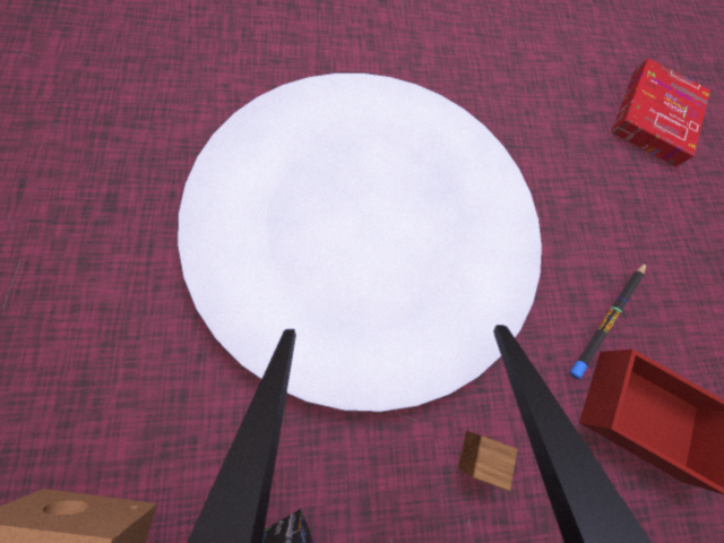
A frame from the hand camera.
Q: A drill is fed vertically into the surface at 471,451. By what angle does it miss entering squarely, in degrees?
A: 90
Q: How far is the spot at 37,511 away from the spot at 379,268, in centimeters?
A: 22.1
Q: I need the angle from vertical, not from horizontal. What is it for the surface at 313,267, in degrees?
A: 90
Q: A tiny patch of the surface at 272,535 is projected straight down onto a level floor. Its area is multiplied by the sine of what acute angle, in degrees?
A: 0
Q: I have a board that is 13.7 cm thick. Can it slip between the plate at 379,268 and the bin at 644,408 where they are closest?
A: no
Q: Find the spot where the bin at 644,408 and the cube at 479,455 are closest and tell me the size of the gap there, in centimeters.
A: 6.1
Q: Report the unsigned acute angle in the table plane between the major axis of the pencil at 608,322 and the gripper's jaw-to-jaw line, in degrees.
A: 47
